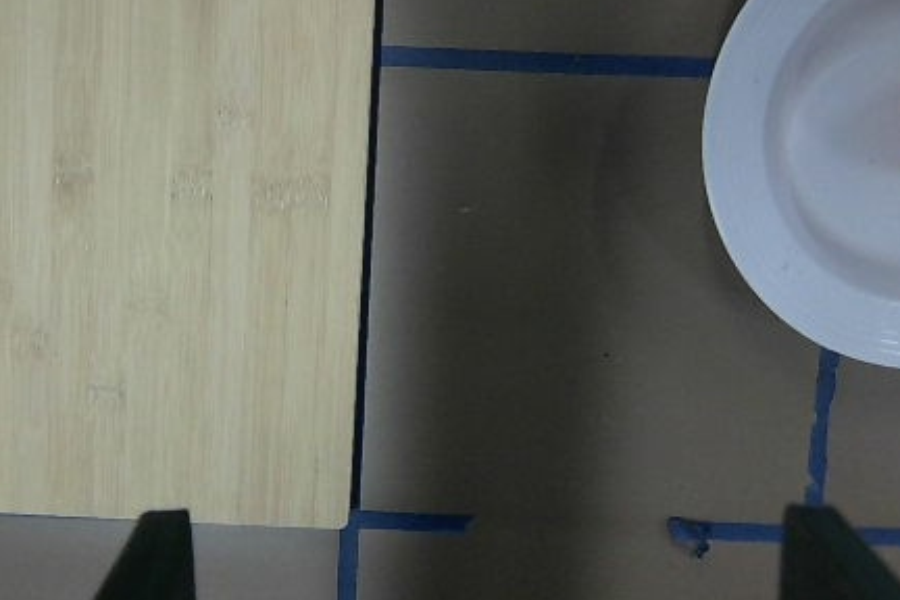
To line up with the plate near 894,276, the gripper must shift right.
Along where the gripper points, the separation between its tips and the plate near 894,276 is 31.1 centimeters.
